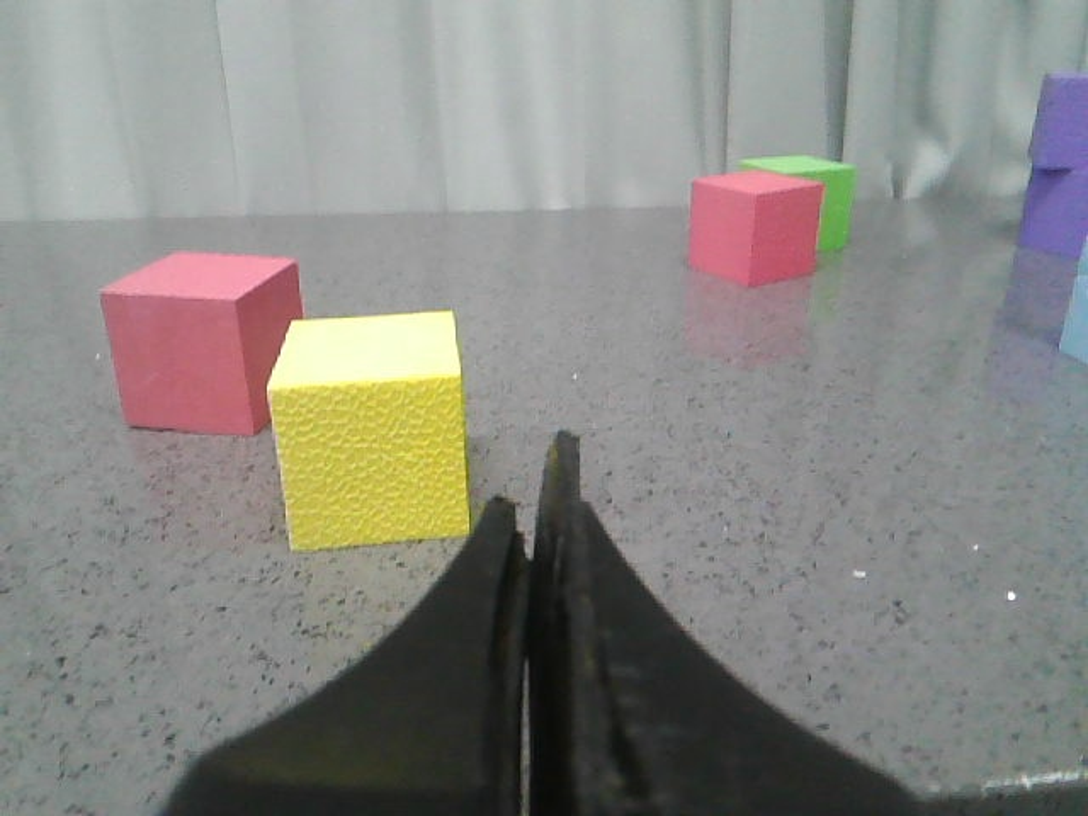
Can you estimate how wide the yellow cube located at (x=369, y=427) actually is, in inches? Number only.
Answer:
2
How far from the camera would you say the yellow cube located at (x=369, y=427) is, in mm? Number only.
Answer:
264
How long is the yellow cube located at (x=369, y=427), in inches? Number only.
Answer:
3
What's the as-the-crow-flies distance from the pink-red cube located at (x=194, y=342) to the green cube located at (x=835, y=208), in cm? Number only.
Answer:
46
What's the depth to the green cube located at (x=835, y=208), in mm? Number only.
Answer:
612
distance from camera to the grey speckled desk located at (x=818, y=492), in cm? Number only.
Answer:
31
